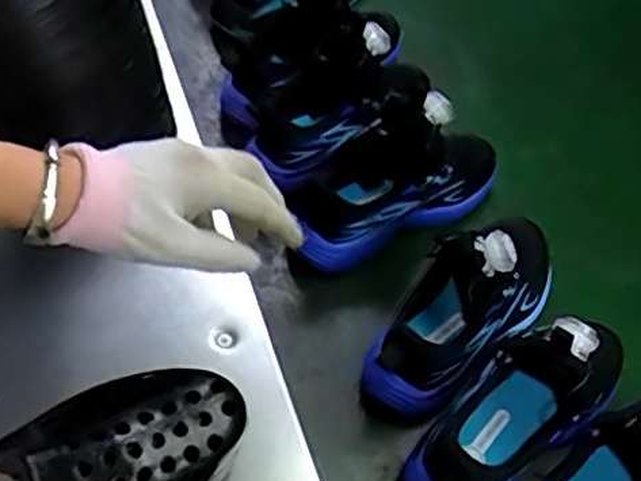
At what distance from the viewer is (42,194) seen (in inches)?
15.40

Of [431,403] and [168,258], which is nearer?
[168,258]

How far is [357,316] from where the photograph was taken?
0.637m

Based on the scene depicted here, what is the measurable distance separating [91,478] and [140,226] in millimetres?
130

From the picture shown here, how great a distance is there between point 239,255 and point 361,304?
0.745ft

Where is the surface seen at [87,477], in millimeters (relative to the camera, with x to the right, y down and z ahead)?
(-115, 117, 377)

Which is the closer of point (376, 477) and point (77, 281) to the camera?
point (376, 477)

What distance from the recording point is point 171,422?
1.364 feet

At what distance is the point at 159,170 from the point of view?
421 mm

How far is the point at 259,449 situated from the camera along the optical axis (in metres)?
0.531

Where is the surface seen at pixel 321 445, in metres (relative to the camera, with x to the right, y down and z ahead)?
(0.001, 0.149, 0.551)

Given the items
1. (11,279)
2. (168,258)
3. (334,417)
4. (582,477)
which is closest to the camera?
(168,258)

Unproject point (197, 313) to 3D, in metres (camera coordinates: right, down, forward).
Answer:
(-0.097, 0.058, 0.602)

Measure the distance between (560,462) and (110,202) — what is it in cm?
32.4

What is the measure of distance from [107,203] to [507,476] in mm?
299

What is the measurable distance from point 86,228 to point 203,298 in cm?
21.9

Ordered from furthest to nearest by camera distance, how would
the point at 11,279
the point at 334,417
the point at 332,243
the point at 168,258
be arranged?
the point at 11,279 → the point at 332,243 → the point at 334,417 → the point at 168,258

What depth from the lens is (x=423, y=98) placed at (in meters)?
0.620

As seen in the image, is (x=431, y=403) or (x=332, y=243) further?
(x=332, y=243)

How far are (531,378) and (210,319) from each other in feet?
0.828

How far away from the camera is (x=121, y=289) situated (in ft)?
2.098

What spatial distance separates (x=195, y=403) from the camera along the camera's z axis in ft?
1.395

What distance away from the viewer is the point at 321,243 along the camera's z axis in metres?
0.632
